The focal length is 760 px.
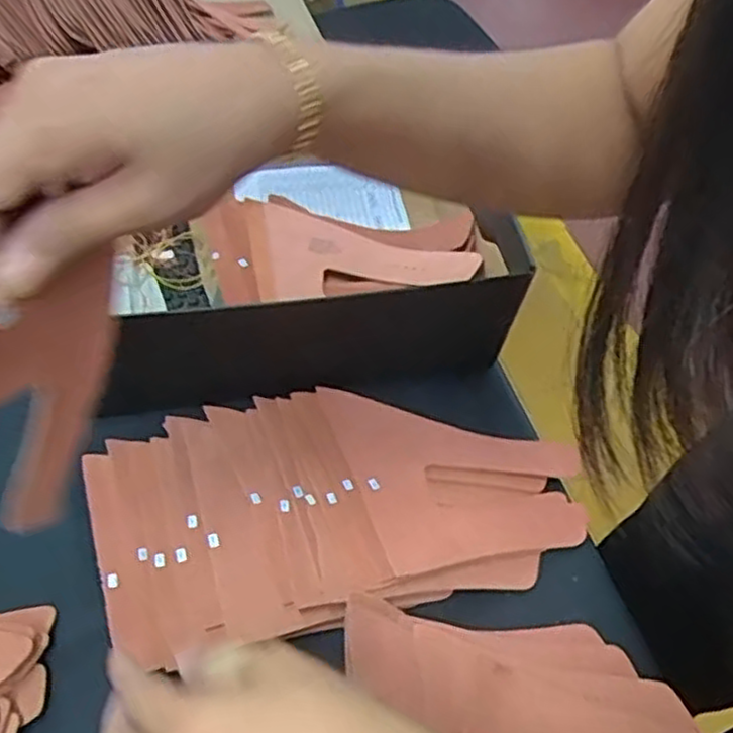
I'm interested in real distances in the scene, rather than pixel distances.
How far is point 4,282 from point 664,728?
0.413 metres

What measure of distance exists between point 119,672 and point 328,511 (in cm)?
17.2

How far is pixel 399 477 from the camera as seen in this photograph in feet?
1.660

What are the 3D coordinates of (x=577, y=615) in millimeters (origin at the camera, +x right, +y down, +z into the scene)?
(135, 159, 484)

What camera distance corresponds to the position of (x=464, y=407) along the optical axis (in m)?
0.598

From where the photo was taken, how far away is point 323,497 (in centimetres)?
48.7

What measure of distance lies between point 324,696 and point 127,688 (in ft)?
0.320

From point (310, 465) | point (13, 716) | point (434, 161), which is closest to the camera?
point (434, 161)

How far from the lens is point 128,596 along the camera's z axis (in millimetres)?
467

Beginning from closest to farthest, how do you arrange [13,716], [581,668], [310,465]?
[13,716], [581,668], [310,465]

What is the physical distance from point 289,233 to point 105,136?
1.143 feet

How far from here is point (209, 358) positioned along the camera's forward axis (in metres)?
0.506

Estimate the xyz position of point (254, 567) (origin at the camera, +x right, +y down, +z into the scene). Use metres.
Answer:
(-0.068, 0.123, 0.462)

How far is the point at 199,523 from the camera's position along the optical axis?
1.570 ft

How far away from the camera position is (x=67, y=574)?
1.533ft

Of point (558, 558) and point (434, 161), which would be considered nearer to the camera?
point (434, 161)

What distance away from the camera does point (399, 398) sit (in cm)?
57.8

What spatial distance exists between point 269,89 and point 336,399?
314 millimetres

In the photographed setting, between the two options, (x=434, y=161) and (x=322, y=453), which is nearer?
(x=434, y=161)

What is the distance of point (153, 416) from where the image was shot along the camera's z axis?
21.16 inches

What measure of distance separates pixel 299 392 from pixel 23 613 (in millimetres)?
222

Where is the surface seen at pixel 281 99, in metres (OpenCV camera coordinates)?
(-0.030, -0.093, 0.262)

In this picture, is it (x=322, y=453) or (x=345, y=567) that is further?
(x=322, y=453)
